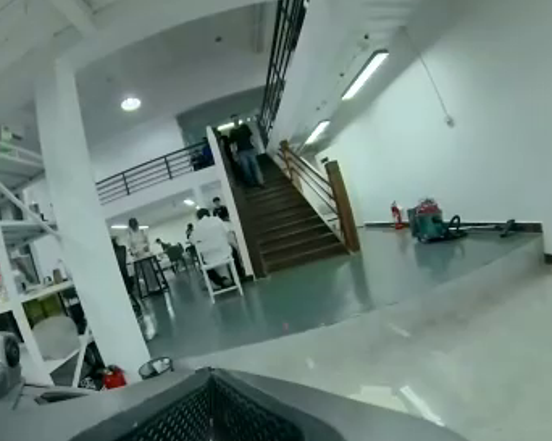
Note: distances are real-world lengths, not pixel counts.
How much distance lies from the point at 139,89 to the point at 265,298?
6.756m

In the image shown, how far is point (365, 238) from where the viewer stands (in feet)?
13.948

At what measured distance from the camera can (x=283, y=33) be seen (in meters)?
3.664

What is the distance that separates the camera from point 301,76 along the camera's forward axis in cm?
346.7

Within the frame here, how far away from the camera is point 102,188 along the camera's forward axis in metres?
6.174

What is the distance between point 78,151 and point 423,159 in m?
3.944

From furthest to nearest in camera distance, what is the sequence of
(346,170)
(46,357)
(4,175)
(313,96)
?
(346,170) > (313,96) > (4,175) > (46,357)

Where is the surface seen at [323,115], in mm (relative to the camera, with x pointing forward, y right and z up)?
(5205, 1056, 2226)

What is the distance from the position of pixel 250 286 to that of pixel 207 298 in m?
0.569

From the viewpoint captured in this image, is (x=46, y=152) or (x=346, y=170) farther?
(x=346, y=170)

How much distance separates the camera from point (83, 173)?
129.5 cm

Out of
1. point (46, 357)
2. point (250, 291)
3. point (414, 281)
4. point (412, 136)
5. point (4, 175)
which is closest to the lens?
point (46, 357)

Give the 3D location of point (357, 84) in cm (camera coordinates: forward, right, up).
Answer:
(339.2, 121.4, 193.2)

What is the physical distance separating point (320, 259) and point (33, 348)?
332.9 centimetres

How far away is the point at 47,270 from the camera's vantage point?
517.6 centimetres

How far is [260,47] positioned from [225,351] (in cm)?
764.6

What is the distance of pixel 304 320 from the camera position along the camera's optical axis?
1.653 m

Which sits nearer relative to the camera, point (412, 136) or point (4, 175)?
point (4, 175)

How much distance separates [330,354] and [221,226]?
1.878m

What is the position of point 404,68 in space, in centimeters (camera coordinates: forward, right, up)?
(306.0, 179.5, 204.7)

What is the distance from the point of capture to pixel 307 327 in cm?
154.0

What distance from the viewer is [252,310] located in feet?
6.756

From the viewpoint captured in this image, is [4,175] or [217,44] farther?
[217,44]
